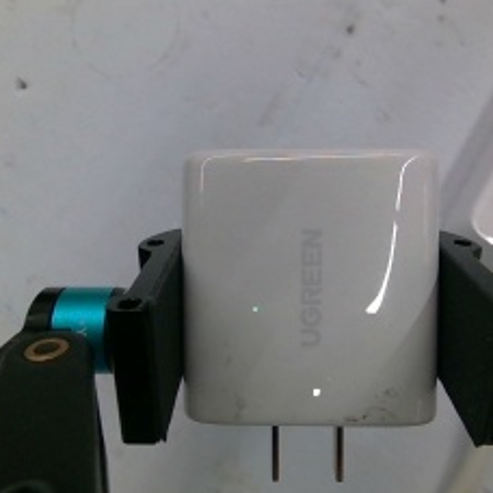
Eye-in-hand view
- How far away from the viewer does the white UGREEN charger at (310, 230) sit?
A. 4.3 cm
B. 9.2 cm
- B
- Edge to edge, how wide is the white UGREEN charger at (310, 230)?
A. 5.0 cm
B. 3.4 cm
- A
